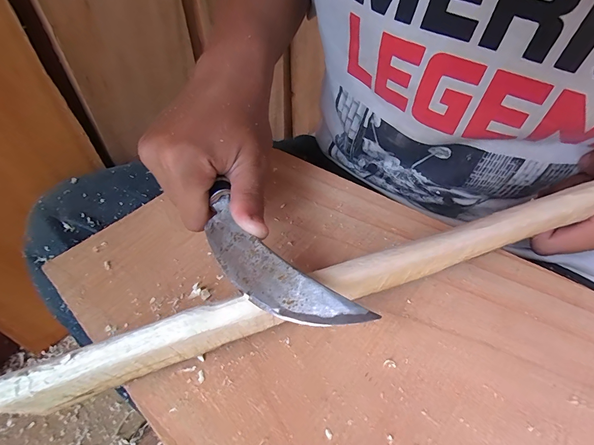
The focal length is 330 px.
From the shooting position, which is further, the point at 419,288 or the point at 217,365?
the point at 419,288

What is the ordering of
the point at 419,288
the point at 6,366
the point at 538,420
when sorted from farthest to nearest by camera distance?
the point at 6,366 > the point at 419,288 > the point at 538,420

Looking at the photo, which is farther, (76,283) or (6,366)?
(6,366)

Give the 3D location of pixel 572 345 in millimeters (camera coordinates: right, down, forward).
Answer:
(140, 63, 170)

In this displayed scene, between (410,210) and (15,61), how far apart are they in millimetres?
321

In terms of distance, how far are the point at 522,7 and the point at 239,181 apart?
0.573ft

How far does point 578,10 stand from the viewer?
6.20 inches

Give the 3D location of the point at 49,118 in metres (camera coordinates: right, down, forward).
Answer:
(-0.214, -0.090, 0.284)

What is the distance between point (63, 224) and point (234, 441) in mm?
219

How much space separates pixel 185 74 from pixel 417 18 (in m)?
0.277

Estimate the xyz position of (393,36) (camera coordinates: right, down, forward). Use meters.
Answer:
(0.062, -0.120, 0.211)

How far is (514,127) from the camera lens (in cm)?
20.4

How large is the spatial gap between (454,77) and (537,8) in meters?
0.049

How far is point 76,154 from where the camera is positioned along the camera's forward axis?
0.320 m

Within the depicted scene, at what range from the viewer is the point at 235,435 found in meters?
0.153

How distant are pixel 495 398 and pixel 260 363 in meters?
0.113

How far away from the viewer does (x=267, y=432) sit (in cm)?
15.3

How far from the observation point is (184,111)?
20.0 cm

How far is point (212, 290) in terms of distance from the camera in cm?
20.8

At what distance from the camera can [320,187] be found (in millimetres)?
269

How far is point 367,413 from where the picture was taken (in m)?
0.155

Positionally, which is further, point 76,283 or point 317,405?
point 76,283

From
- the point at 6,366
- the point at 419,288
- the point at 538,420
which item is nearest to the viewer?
the point at 538,420
